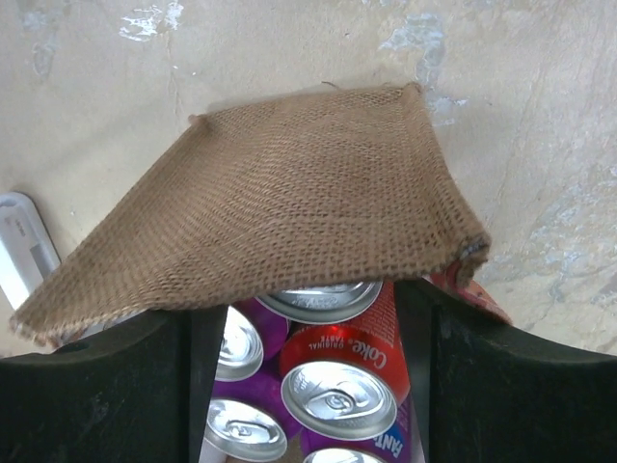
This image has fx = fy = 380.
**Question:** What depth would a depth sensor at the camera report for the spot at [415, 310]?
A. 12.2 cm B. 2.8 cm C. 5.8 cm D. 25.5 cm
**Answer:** A

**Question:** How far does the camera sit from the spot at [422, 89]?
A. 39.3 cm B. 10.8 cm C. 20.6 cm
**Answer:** C

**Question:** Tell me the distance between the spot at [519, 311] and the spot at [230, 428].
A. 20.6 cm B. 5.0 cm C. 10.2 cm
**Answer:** A

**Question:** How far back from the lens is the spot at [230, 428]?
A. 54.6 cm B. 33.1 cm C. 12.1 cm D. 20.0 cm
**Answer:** D

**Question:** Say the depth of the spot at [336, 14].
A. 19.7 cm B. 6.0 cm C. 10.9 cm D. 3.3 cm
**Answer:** A

